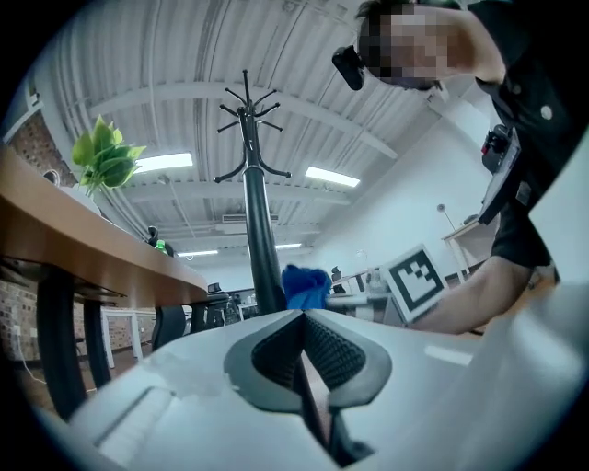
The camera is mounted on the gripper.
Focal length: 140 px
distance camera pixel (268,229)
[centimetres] 25.2 centimetres
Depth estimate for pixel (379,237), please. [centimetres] 316.0 centimetres
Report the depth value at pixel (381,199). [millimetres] 2984 millimetres
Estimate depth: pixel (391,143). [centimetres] 239.4 centimetres
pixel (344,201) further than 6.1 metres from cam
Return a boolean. false
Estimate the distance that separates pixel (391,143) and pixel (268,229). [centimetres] 370.7 centimetres
